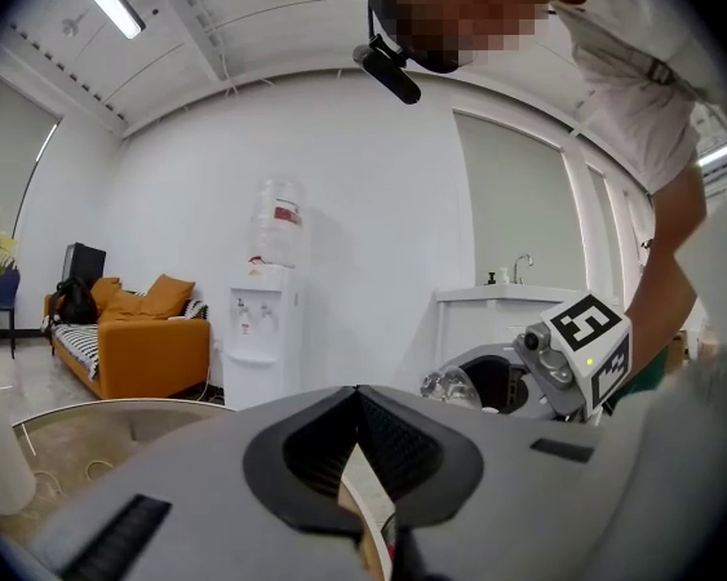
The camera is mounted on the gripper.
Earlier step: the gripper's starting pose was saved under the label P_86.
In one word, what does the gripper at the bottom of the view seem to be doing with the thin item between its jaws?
Holding

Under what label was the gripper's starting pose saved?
P_86

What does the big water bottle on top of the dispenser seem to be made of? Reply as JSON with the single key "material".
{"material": "clear plastic"}

Which lies at a shorter distance from the camera: the spot at pixel 421,332 or the spot at pixel 448,416?
Between the spot at pixel 421,332 and the spot at pixel 448,416, the one closer to the camera is the spot at pixel 448,416.

Taking the spot at 483,382 as the reference, how far behind it is the spot at pixel 504,138 in depth, in m?
Behind the spot at 483,382, at a greater camera distance, sits the spot at pixel 504,138, by 1.163 m.

If you measured straight from the spot at 483,382 to the spot at pixel 249,399 with a ruler, what would you get, in m?
Taking depth into account, the spot at 483,382 and the spot at pixel 249,399 are 0.911 m apart.

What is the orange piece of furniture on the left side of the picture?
A sofa with cushions

